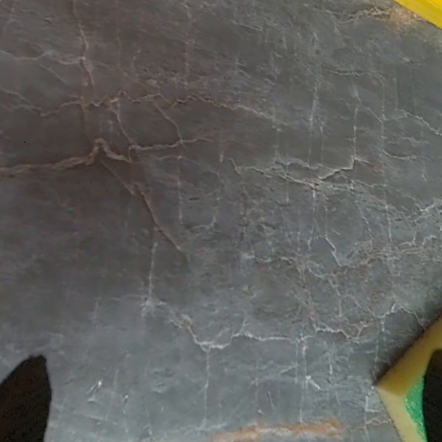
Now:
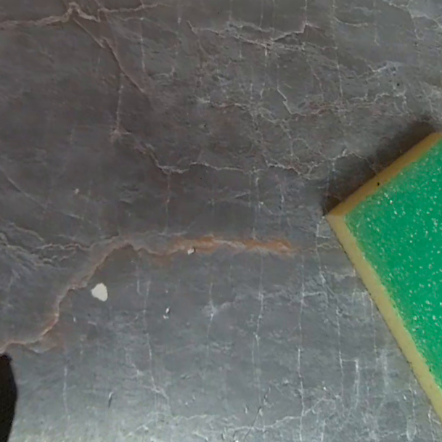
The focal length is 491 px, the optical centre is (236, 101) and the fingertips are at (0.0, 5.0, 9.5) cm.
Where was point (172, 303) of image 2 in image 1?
out of view
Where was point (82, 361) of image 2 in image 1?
out of view
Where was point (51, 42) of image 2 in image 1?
[71, 191]
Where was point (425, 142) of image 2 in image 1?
out of view
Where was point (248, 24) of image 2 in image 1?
[295, 160]
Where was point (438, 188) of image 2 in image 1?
out of view
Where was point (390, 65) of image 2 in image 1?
[437, 203]
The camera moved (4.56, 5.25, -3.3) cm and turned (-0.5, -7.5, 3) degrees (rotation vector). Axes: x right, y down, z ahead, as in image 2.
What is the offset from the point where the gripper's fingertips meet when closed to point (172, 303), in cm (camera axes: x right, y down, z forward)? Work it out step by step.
Same point in image 1: out of view, so can't triangulate
Depth by eye: about 19.9 cm
Right of the camera: about -2.6 cm
Down from the camera: about 7.7 cm
From the fingertips = (right, down, depth) - fingertips = (-2.6, 7.7, 19.9) - (0.0, 5.0, 9.5) = (-2.6, 2.7, 10.4) cm
Between the fingers? no
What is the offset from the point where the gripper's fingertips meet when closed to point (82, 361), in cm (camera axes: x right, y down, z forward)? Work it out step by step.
Same point in image 1: out of view, so can't triangulate
Depth by eye: about 18.7 cm
Right of the camera: about -5.9 cm
Down from the camera: about 9.3 cm
From the fingertips = (right, down, depth) - fingertips = (-5.9, 9.3, 18.7) - (0.0, 5.0, 9.5) = (-5.9, 4.3, 9.2) cm
Between the fingers? no
